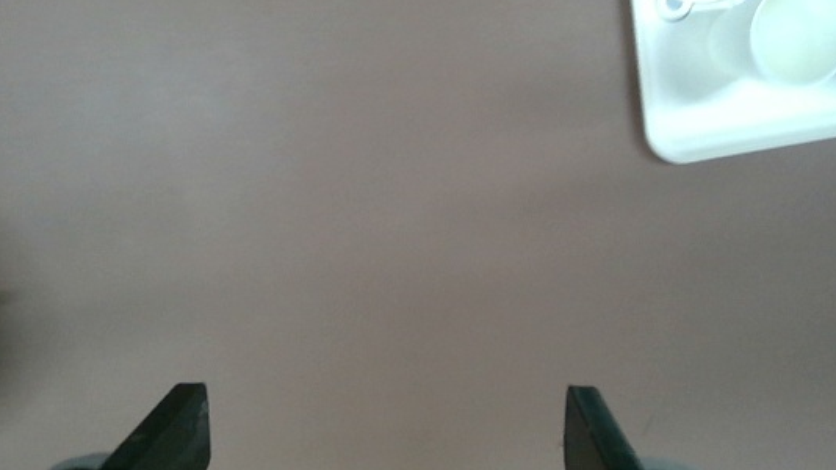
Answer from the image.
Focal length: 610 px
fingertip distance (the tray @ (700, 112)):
443 millimetres.
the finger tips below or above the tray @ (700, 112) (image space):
Below.
